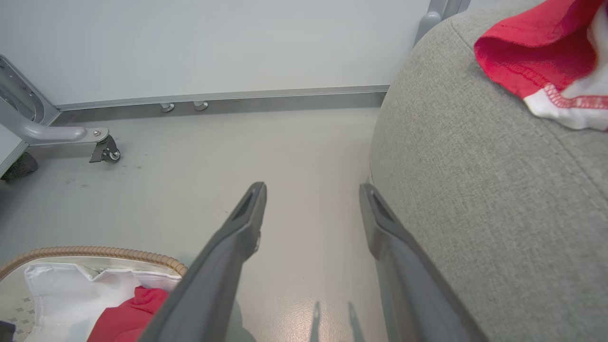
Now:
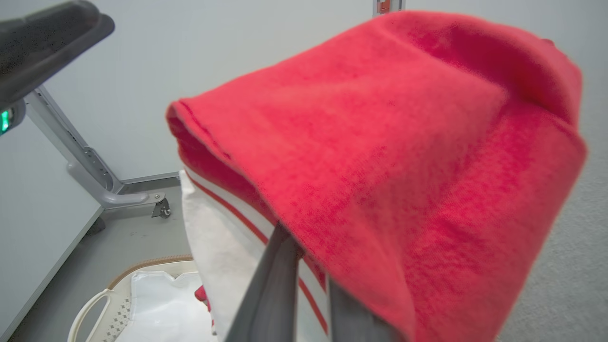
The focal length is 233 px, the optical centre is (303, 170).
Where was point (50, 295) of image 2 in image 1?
out of view
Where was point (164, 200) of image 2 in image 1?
[108, 139]
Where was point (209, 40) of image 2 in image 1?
out of view
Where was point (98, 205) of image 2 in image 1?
[17, 139]
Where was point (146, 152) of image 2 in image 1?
[79, 66]
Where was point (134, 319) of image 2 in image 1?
[41, 324]
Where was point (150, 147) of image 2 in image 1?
[83, 59]
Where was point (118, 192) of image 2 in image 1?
[52, 121]
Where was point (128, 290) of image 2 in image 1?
[26, 287]
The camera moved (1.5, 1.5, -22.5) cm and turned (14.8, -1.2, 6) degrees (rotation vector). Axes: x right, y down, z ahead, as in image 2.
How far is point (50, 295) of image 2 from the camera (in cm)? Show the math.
Match in image 1: out of view, so can't triangulate
Depth ≈ 60.7 cm
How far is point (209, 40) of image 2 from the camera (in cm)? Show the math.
Match in image 1: out of view, so can't triangulate
Depth ≈ 59.9 cm
